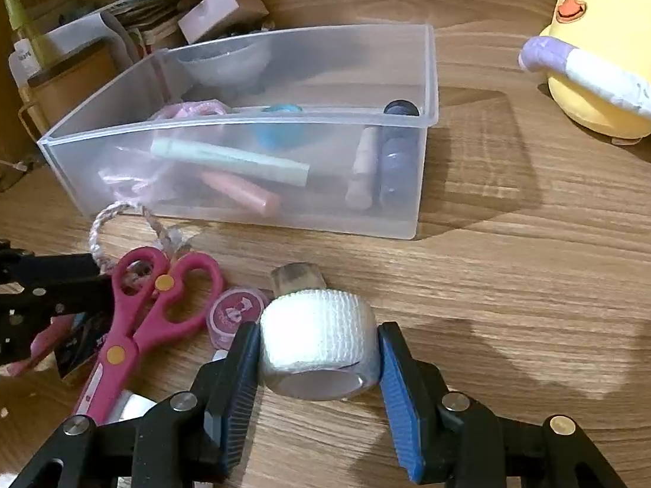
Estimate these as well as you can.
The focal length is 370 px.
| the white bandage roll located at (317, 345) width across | 3.5 cm |
